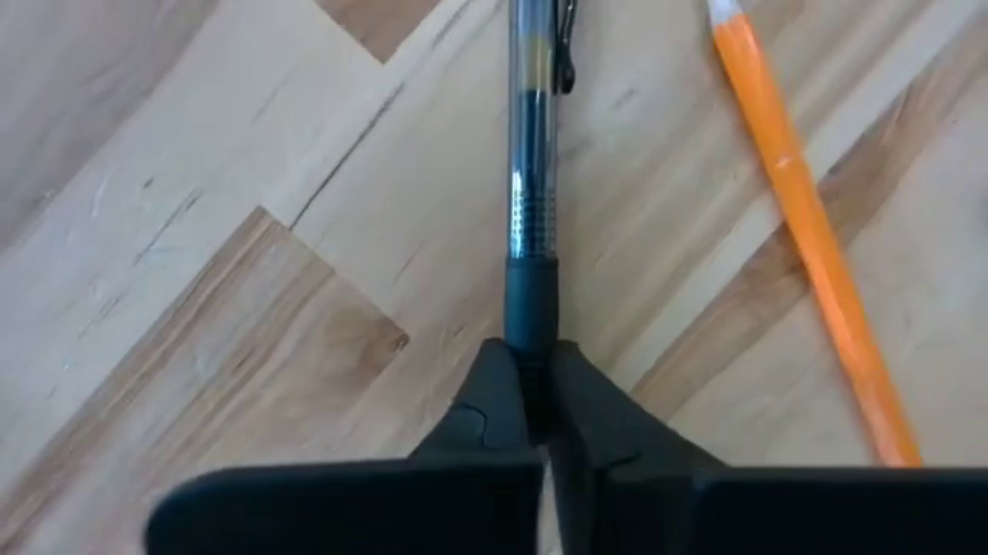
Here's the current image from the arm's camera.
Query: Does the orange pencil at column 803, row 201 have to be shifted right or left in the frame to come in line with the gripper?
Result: left
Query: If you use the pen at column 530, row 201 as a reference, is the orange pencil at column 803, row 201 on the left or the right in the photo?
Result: right
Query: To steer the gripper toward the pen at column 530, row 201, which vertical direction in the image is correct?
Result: up
